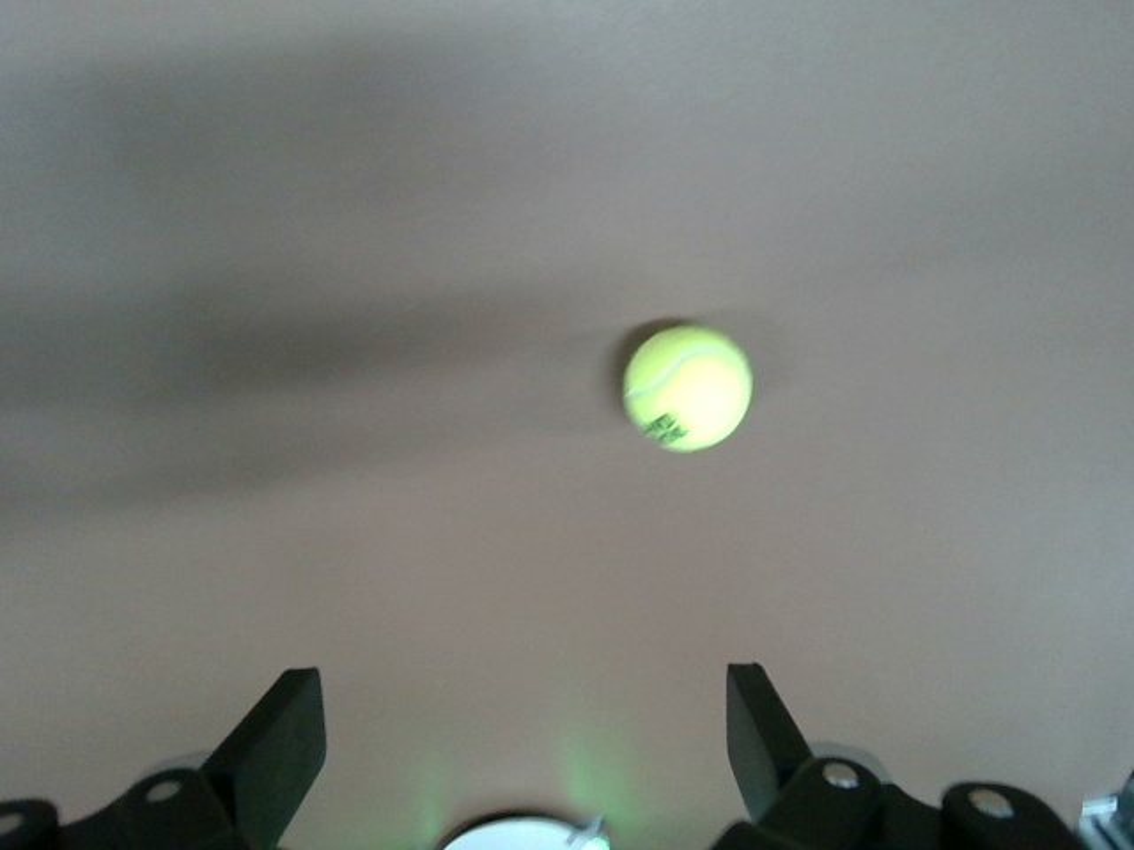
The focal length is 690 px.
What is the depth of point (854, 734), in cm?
62.6
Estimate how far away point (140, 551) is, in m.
0.423
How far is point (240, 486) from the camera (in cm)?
40.9
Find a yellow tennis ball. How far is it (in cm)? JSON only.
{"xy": [690, 385], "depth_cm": 35.0}
